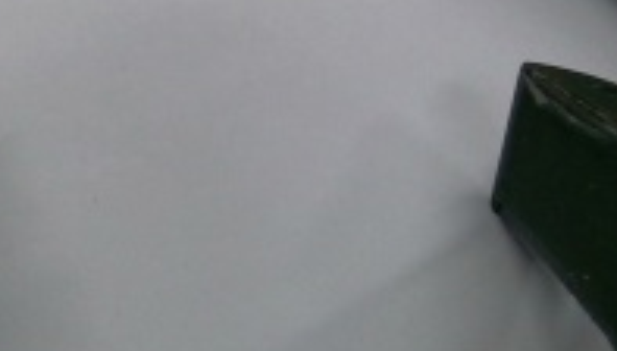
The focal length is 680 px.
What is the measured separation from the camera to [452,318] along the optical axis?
100 mm

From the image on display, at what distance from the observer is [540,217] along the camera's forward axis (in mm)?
92

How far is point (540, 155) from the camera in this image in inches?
3.57

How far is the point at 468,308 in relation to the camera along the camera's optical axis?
101 mm

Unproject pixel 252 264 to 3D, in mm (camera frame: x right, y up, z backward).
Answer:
(-8, -13, -98)

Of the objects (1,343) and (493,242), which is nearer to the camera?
(1,343)

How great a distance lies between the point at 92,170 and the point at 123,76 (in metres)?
0.02

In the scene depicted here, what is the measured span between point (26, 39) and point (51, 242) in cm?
3.8

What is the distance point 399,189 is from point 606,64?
1.78 inches

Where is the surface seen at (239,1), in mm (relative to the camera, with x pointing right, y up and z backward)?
(-13, 32, -121)

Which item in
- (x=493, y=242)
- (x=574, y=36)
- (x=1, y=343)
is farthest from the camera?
(x=574, y=36)

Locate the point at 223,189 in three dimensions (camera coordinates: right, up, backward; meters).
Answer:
(-0.013, -0.002, -0.103)

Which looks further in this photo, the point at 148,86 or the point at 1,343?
the point at 148,86

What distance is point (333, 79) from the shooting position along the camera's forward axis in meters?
0.12

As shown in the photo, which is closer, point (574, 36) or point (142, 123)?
point (142, 123)

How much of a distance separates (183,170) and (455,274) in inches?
1.65

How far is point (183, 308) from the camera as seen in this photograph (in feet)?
0.30

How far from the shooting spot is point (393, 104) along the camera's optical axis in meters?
0.12

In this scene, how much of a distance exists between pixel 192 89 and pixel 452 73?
4.5cm

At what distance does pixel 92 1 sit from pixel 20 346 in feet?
0.20

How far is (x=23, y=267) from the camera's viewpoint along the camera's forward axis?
0.298ft

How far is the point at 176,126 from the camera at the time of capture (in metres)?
0.11

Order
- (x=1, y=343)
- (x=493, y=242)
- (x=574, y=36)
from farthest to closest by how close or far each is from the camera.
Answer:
(x=574, y=36), (x=493, y=242), (x=1, y=343)
